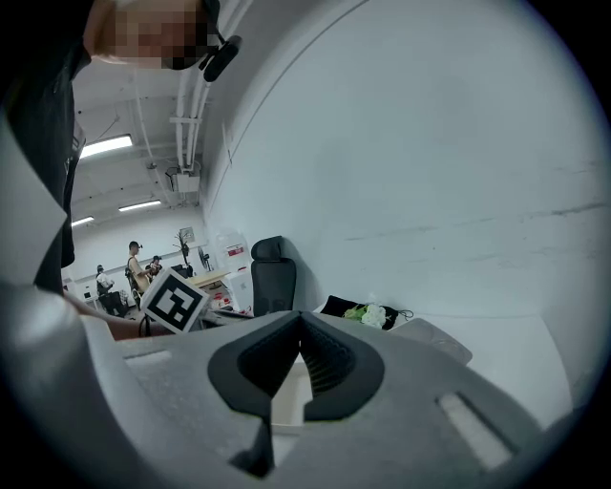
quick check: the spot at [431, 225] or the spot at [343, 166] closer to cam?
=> The spot at [431, 225].
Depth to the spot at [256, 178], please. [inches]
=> ~41.8 inches.
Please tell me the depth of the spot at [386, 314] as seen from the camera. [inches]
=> ~17.7 inches.
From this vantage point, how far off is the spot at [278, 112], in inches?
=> ~28.1 inches.
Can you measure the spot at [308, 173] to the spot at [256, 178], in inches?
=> ~23.0 inches.
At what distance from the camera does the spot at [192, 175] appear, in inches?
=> ~94.9 inches.
